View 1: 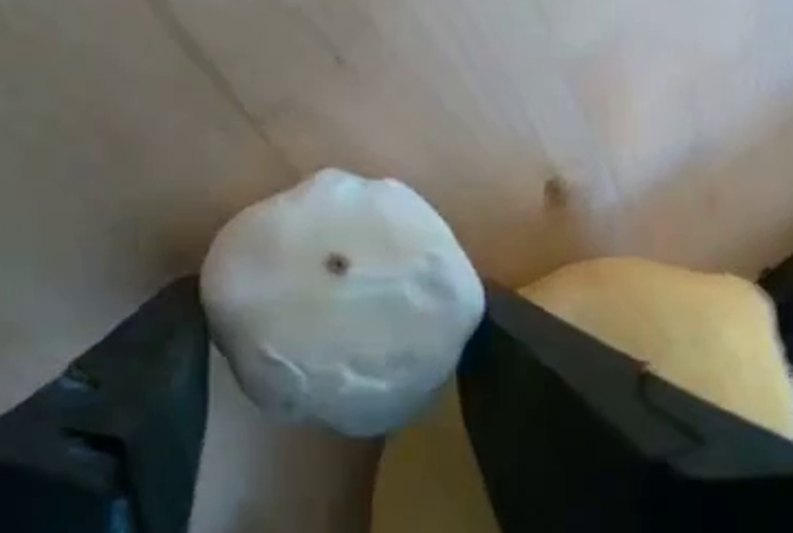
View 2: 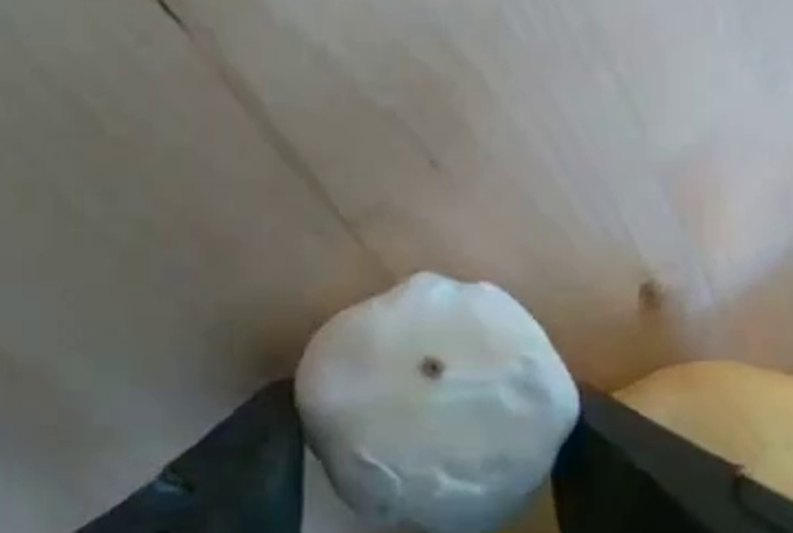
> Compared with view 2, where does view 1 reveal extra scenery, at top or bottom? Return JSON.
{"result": "bottom"}
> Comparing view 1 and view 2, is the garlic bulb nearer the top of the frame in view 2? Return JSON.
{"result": "no"}
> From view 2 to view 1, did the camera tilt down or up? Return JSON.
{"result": "down"}
